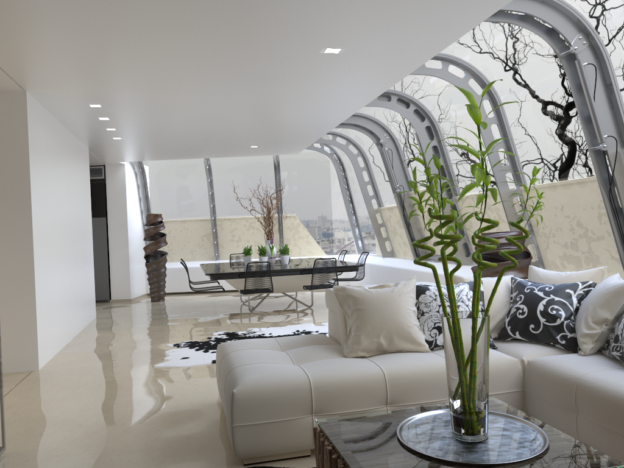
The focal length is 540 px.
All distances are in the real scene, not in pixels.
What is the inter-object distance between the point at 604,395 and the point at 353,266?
5811 millimetres

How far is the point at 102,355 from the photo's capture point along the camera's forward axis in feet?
20.3

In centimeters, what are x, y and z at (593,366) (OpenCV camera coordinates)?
(161, 76, 309)

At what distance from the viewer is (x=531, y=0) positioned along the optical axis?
456 centimetres

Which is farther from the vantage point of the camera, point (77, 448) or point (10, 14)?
point (10, 14)

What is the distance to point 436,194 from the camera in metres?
2.31

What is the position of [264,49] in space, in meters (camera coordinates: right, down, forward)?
(-0.40, -1.59, 4.63)

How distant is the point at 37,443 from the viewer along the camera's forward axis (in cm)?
357

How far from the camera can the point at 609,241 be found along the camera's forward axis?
5275 mm

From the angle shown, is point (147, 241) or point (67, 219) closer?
point (67, 219)

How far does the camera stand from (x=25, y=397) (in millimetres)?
4661

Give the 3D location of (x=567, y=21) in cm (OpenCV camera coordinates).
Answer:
(219, -183, 464)

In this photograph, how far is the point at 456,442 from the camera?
2.24m

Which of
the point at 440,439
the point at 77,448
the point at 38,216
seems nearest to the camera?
the point at 440,439

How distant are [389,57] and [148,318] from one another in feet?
19.7

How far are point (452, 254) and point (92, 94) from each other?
189 inches

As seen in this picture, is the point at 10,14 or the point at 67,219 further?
the point at 67,219

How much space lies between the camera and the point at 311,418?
3108 millimetres

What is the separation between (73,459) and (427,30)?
13.1ft

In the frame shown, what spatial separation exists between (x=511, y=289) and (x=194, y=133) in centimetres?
575

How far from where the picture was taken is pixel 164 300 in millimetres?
11281

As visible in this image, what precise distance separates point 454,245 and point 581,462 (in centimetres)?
96

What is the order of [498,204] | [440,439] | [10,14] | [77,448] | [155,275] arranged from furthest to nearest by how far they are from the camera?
[155,275] → [498,204] → [10,14] → [77,448] → [440,439]
